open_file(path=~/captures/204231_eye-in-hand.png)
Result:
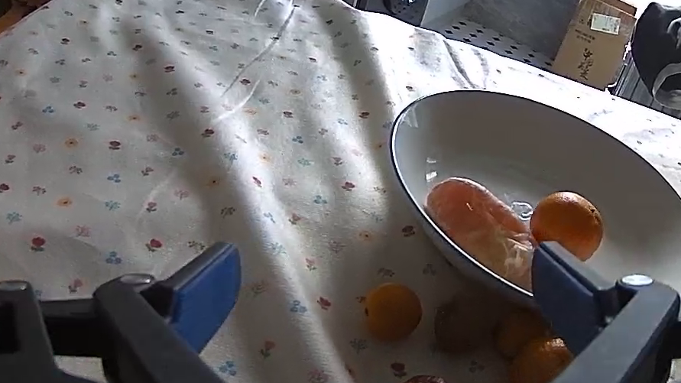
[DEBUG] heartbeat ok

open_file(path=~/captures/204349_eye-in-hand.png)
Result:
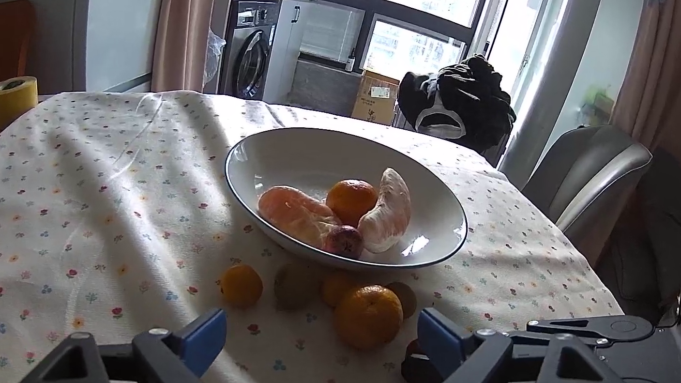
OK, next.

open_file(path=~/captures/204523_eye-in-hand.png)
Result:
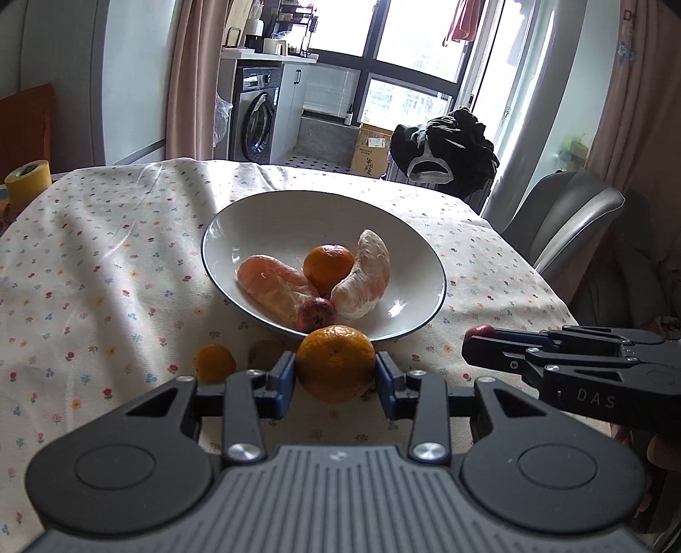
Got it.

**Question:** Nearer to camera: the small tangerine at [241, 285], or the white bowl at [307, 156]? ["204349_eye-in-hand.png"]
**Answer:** The small tangerine

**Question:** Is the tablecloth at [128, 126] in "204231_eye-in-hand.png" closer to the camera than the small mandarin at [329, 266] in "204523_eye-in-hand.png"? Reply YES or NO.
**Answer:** NO

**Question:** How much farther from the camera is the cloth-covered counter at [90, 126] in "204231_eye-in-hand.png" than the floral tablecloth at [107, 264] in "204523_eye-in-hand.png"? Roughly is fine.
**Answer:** 8 cm

